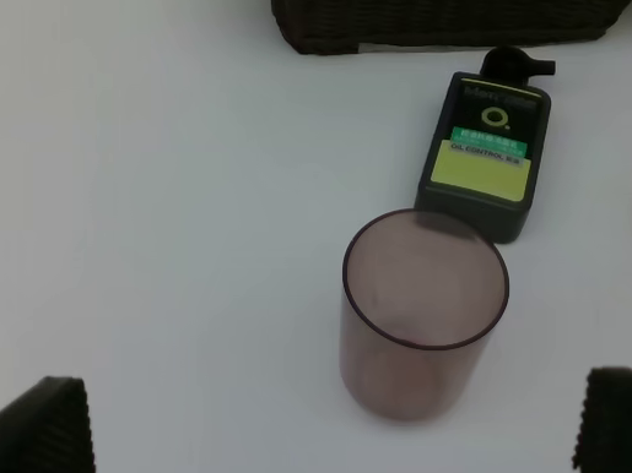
### Hit the cup from its left side, as seen in the image: would it move toward the picture's middle?
no

### Which side, right or left, should the arm veer to avoid clipping the cup?
left

